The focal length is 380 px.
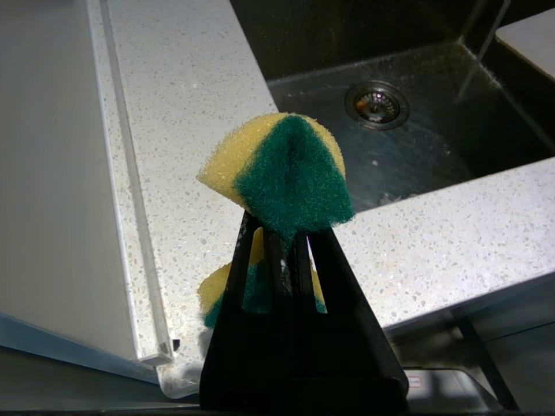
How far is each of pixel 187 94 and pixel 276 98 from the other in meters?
0.318

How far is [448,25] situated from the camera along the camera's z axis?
757 mm

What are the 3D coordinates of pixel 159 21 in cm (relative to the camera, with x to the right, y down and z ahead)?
(-15.3, -24.1, 47.4)

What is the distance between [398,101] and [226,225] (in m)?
0.527

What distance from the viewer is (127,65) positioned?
17.04 inches

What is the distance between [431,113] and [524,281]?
0.468 meters

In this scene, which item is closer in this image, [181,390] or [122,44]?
[181,390]

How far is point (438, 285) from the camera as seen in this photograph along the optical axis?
31.2cm

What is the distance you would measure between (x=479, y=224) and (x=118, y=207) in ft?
1.044

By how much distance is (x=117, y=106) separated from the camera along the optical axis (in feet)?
1.270

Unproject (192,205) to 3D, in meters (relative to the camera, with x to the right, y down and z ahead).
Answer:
(-0.078, -0.002, 0.340)

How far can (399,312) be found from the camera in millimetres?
300

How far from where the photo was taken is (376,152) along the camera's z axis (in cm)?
66.5

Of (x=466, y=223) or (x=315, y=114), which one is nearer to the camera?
(x=466, y=223)

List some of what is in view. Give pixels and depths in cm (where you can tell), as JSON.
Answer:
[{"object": "countertop", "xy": [455, 242], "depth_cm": 33.1}, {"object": "yellow-and-green sponge", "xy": [282, 168]}]

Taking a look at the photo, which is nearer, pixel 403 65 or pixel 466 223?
pixel 466 223

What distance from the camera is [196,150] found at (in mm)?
373

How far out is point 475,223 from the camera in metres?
0.341
